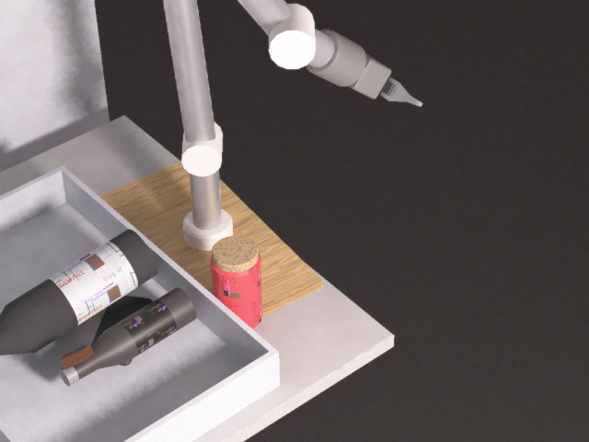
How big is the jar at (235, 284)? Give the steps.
Real size ≈ 12.8 cm
Endpoints: (234, 236), (237, 316)
Size in the image = √((237 − 234)² + (316 − 236)²) = 80 px
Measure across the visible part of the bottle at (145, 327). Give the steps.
Real size ≈ 23.7 cm
Endpoints: (62, 379), (191, 300)
Size in the image = √((191 − 62)² + (379 − 300)²) = 151 px
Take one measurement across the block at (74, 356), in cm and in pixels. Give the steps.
Real size ≈ 4.9 cm
Endpoints: (61, 363), (91, 349)
Size in the image = √((91 − 61)² + (363 − 349)²) = 33 px
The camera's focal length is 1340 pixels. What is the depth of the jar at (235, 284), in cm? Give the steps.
Distance = focal length × real size ÷ size in the image = 1340 × 12.8 ÷ 80 = 214.4 cm
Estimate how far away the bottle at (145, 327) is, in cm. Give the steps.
Distance = focal length × real size ÷ size in the image = 1340 × 23.7 ÷ 151 = 210.3 cm
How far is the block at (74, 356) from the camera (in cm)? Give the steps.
Distance = focal length × real size ÷ size in the image = 1340 × 4.9 ÷ 33 = 199.0 cm
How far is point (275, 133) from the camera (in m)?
4.033
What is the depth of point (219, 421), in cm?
201.7
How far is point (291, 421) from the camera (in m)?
3.183
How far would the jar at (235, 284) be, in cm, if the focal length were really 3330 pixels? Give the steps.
Distance = focal length × real size ÷ size in the image = 3330 × 12.8 ÷ 80 = 532.8 cm
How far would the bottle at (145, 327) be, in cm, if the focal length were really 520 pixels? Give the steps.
Distance = focal length × real size ÷ size in the image = 520 × 23.7 ÷ 151 = 81.6 cm
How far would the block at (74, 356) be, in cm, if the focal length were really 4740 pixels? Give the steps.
Distance = focal length × real size ÷ size in the image = 4740 × 4.9 ÷ 33 = 703.8 cm
